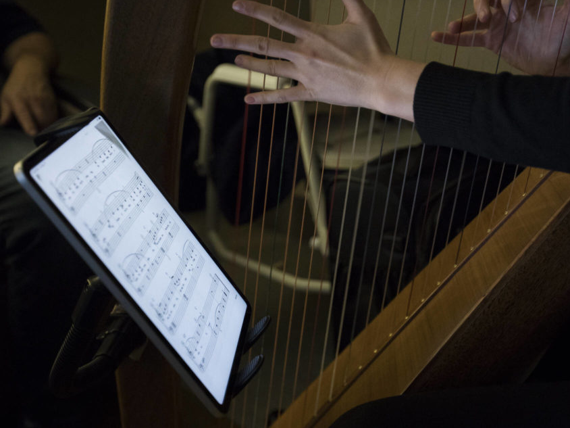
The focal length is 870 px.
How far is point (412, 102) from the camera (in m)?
0.883
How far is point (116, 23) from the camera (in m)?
0.823
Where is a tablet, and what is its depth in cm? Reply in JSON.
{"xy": [143, 253], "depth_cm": 76.2}
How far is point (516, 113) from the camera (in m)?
0.839
